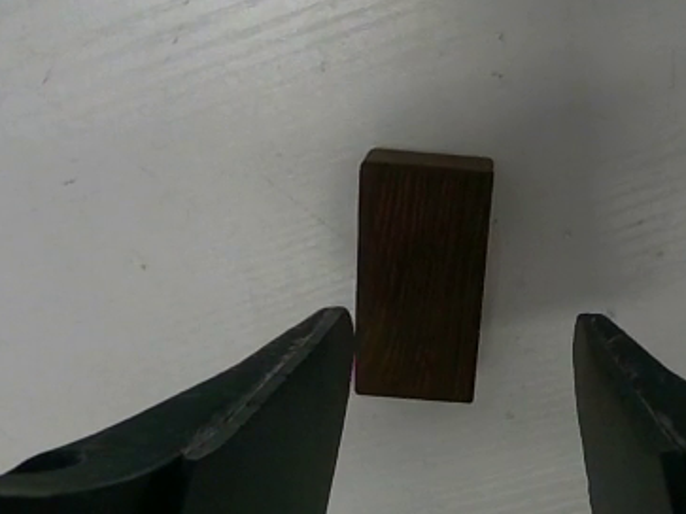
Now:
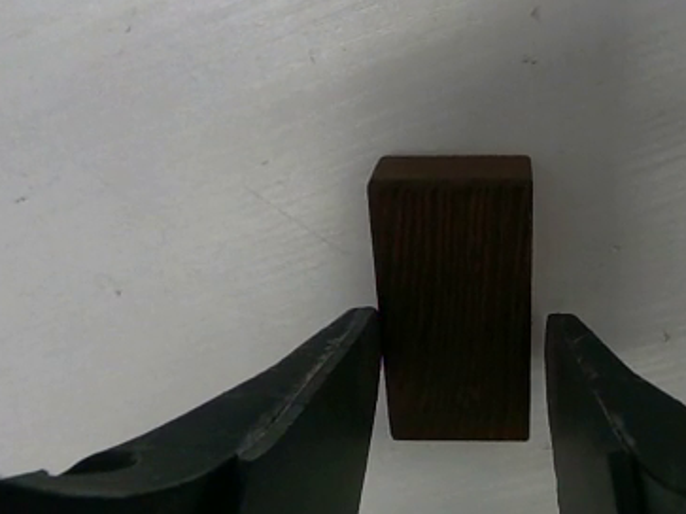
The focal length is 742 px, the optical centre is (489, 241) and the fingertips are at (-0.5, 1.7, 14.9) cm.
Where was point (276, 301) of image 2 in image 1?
[280, 276]
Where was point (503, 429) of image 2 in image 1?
[452, 391]
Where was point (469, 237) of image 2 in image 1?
[441, 212]
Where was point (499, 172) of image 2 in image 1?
[467, 166]
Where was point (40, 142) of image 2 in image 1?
[91, 133]
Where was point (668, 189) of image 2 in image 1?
[609, 186]
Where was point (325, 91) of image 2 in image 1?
[331, 96]
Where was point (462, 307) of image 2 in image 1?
[433, 272]
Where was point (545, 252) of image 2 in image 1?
[505, 235]
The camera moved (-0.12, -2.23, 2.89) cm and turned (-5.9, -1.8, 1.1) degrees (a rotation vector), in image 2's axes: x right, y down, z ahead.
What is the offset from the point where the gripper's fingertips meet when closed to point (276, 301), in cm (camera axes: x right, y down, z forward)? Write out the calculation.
Match in image 1: (280, 276)
Lens distortion: small
With the camera's turn undone = (280, 276) rotated by (5.9, 1.8, -1.1) degrees = (305, 203)
Shift in y = 203 − 301 = -98 px
Pixels from centre = 203 − 241 = -38 px
Depth = (focal length × move down − pixels from centre × move ahead) / shift = (742 × (-2.23) − (-38) × 2.89) / (-98) = (-1654.66 − (-109.82)) / (-98) = -1544.84 / (-98) = 15.8 cm
Right of the camera = (x − centre x) × depth / focal length = (276 − 489) × 15.8 / 742 = -4.5 cm
Down from the camera = (y − centre y) × depth / focal length = (301 − 241) × 15.8 / 742 = 1.3 cm
Offset = (right, down, depth) − fingertips = (-4.5, 1.3, 15.8) − (-0.5, 1.7, 14.9) = (-4.0, -0.4, 0.9) cm
If I closed now, would that point be between the fingertips? maybe
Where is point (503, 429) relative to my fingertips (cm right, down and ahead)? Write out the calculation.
Match in image 1: (452, 391)
Lens distortion: small
With the camera's turn undone = (452, 391) rotated by (5.9, 1.8, -1.1) degrees = (478, 313)
Shift in y = 313 − 429 = -116 px
Pixels from centre = 313 − 241 = 72 px
Depth = (focal length × move down − pixels from centre × move ahead) / shift = (742 × (-2.23) − 72 × 2.89) / (-116) = (-1654.66 − 208.08) / (-116) = -1862.74 / (-116) = 16.1 cm
Right of the camera = (x − centre x) × depth / focal length = (503 − 489) × 16.1 / 742 = 0.3 cm
Down from the camera = (y − centre y) × depth / focal length = (429 − 241) × 16.1 / 742 = 4.1 cm
Offset = (right, down, depth) − fingertips = (0.3, 4.1, 16.1) − (-0.5, 1.7, 14.9) = (0.8, 2.4, 1.2) cm
If I closed now, would that point be between the fingertips? no
